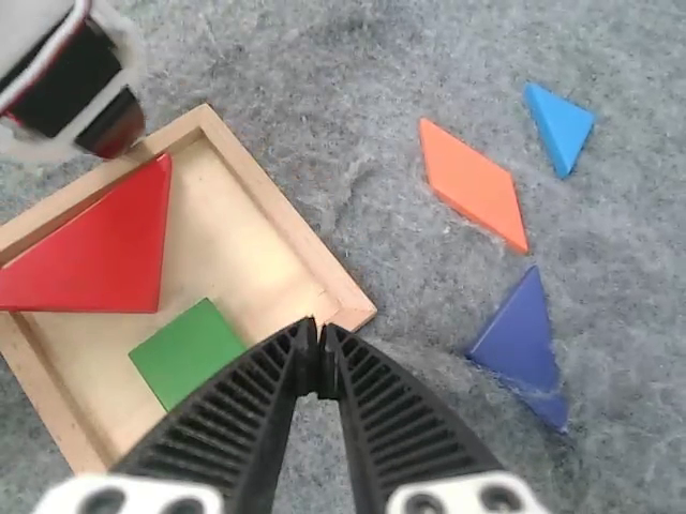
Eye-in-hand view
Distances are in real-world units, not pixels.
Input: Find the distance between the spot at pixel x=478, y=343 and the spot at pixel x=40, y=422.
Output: They're about 17.0 cm apart.
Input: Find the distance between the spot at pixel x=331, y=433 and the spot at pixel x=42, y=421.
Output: They're about 11.0 cm apart.
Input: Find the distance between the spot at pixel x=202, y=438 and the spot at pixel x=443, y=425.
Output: They're about 4.3 cm apart.
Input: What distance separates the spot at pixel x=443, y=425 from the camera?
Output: Its depth is about 8.9 cm.
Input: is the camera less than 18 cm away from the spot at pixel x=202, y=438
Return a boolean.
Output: True
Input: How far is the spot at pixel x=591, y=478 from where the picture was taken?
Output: I'd say 18.1 cm.
